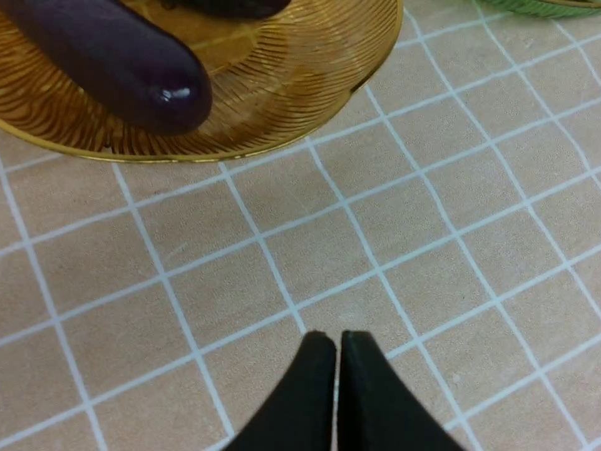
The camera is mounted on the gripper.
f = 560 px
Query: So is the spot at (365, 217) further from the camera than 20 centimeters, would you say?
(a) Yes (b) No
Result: (a) Yes
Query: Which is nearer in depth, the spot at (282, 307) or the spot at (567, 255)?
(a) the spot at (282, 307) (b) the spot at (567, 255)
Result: (a) the spot at (282, 307)
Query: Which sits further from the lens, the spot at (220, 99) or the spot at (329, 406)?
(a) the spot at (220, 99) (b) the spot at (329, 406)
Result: (a) the spot at (220, 99)
